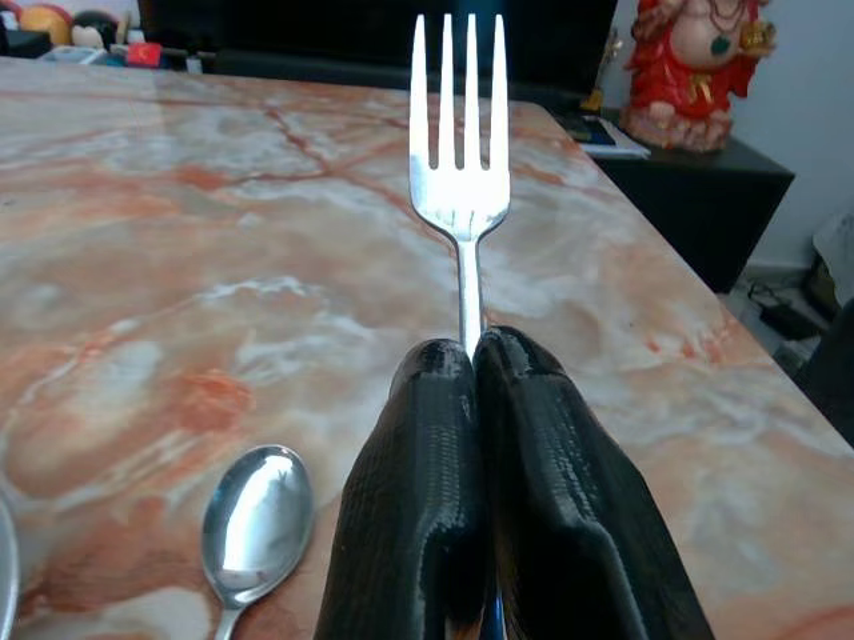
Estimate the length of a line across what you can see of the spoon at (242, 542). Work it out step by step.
True size ≈ 3.9 cm
Edges: (202, 542), (308, 542)
Apparent size = 308 - 202 = 106 px
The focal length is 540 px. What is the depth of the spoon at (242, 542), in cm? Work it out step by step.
Depth = focal length × true size / apparent size = 540 × 3.9 / 106 = 19.9 cm
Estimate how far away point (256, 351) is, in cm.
30.1
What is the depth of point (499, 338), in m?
0.094
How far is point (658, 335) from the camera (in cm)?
35.4
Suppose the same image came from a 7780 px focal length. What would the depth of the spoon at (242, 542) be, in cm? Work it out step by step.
Depth = focal length × true size / apparent size = 7780 × 3.9 / 106 = 286.2 cm
